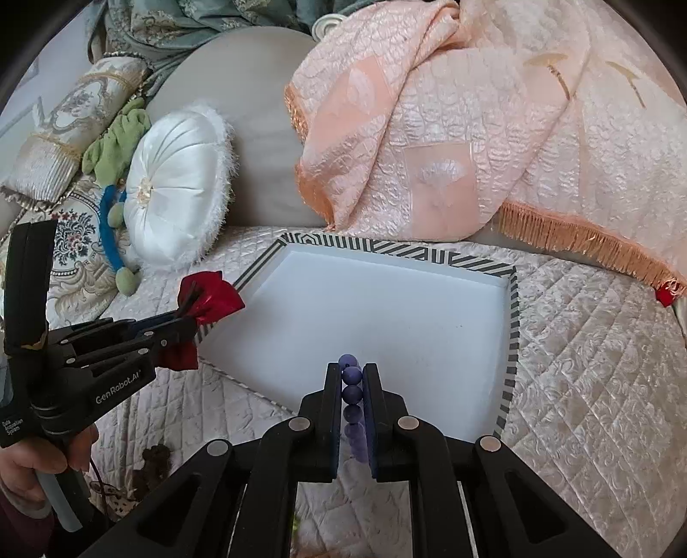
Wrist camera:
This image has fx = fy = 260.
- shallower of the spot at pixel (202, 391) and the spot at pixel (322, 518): the spot at pixel (322, 518)
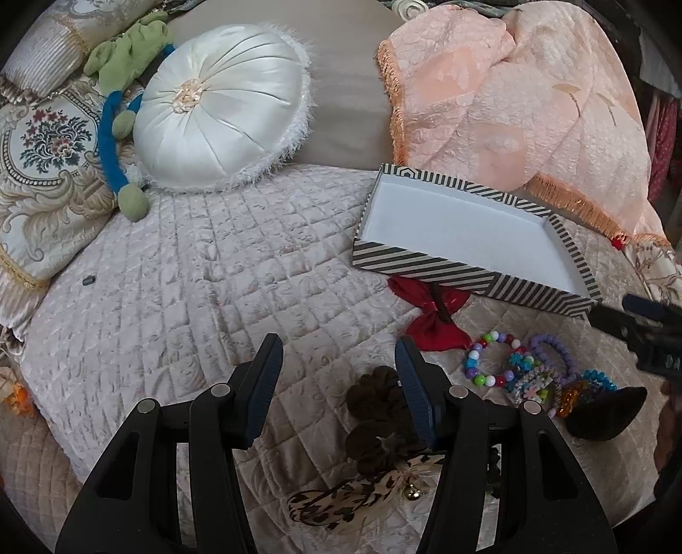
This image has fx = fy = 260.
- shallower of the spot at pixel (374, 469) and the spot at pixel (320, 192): the spot at pixel (374, 469)
